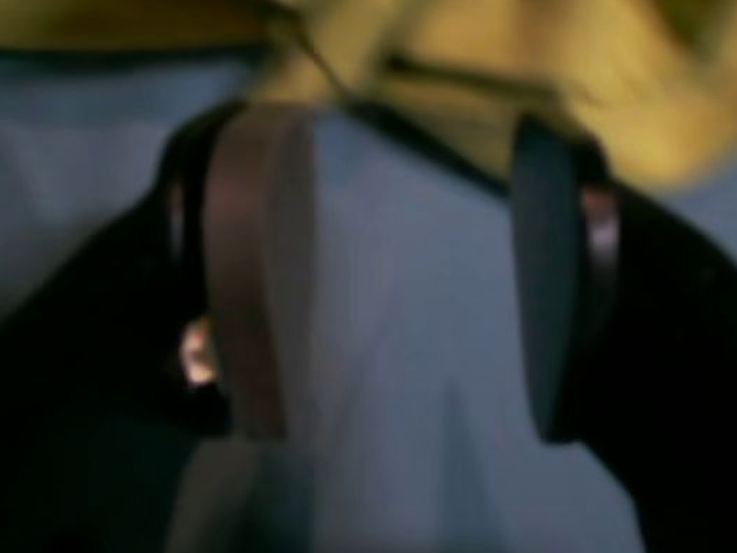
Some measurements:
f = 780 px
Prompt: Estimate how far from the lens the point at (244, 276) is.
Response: About 3.4 inches

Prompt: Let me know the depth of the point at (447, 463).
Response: About 7.5 inches

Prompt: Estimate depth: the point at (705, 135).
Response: About 6.4 inches

